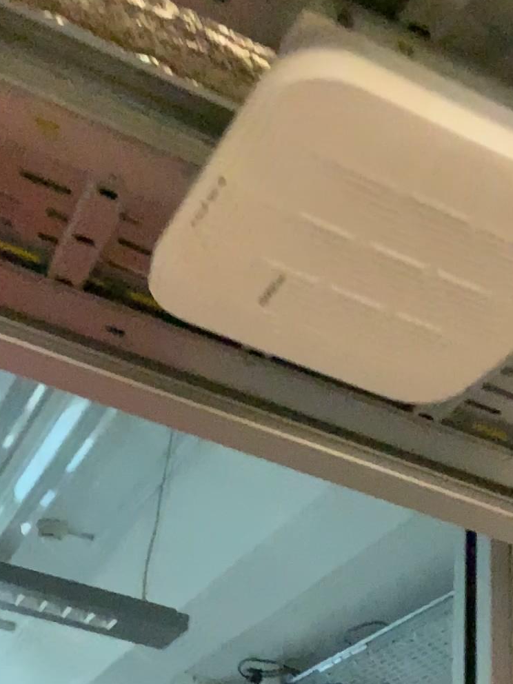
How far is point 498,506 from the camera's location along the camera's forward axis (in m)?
0.97

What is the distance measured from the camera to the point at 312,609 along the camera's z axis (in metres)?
2.99

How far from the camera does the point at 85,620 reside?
2.30 m

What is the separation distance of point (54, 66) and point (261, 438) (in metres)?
0.37

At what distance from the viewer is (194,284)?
26.5 inches

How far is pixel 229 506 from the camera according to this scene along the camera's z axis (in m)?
2.73

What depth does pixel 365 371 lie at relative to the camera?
70 centimetres

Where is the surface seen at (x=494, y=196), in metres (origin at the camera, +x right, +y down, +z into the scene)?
(0.12, -0.07, 0.56)

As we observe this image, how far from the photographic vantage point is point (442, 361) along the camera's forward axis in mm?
681

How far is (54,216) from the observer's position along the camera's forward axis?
75 cm

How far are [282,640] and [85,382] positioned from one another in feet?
8.28

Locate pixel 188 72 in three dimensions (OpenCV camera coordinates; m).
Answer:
(-0.05, -0.20, 0.84)

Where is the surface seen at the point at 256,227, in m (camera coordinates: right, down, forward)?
(0.00, -0.06, 0.60)

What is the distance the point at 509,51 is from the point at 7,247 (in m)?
0.37

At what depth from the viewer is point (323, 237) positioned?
23.6 inches
